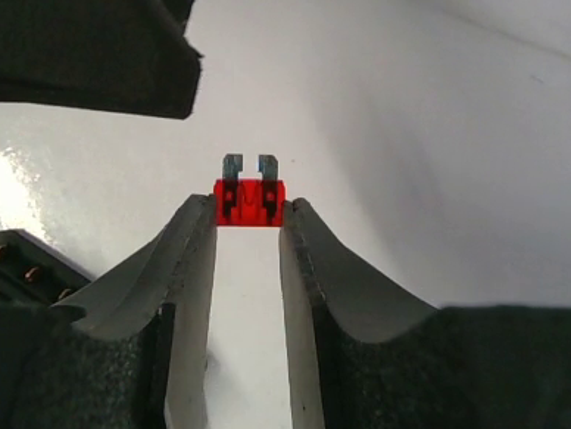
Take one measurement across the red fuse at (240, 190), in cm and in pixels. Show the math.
Actual size ≈ 1.8 cm
Opposite edges: (215, 190), (284, 190)
Size in the image = 284 − 215 = 69 px
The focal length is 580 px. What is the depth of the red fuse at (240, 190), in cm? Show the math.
Depth = focal length × actual size / size in the image = 580 × 1.8 / 69 = 15.1 cm
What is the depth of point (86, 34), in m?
0.096
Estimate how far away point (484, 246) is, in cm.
19.8
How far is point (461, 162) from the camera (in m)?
0.201
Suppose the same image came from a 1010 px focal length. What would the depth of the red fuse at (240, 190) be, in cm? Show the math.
Depth = focal length × actual size / size in the image = 1010 × 1.8 / 69 = 26.3 cm
